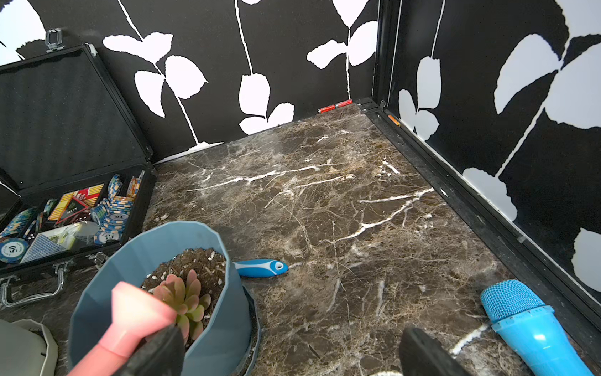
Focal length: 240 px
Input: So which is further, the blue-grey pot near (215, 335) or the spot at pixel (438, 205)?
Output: the spot at pixel (438, 205)
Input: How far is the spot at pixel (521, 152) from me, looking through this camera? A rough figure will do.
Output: 34 centimeters
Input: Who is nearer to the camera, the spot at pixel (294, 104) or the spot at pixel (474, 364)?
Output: the spot at pixel (474, 364)
